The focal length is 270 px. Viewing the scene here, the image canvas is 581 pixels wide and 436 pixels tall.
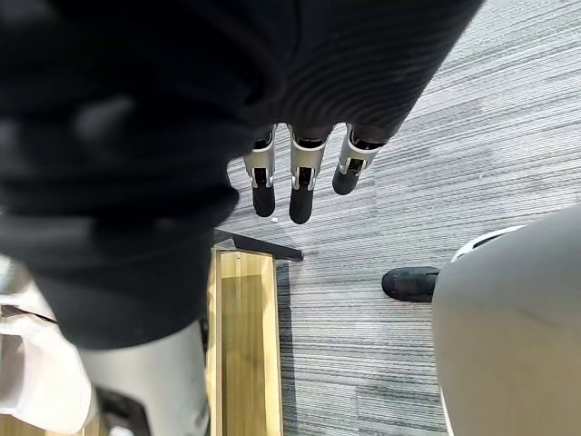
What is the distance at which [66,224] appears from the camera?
41 mm

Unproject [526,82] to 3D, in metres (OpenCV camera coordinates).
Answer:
(0.438, -0.264, 0.484)

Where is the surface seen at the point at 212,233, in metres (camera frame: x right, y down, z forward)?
(-0.015, 0.001, 0.060)

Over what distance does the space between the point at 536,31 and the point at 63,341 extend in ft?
2.775

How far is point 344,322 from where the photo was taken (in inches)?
22.65

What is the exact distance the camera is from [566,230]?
4.65 inches

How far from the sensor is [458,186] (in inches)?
19.98

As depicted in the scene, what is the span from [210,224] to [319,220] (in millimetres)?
589

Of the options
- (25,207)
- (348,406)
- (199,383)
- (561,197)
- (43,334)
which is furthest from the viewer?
(348,406)

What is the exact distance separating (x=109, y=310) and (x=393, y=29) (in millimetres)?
71

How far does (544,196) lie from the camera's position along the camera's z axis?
1.466 feet

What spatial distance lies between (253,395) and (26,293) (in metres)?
0.421

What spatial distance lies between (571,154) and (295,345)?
61.8cm

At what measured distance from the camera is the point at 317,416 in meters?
0.579

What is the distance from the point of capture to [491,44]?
51.9 cm

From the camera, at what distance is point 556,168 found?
0.444 meters

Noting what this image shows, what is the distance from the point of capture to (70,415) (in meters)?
0.222

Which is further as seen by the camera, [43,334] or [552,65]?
[552,65]

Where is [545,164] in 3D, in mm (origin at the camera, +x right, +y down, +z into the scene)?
(440, -107, 452)

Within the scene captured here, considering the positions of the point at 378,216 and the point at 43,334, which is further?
the point at 378,216

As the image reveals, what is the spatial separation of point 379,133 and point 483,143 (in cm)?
53.1

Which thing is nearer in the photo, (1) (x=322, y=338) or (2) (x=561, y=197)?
(2) (x=561, y=197)

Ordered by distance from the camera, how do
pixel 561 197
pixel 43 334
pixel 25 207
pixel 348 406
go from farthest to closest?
1. pixel 348 406
2. pixel 561 197
3. pixel 43 334
4. pixel 25 207
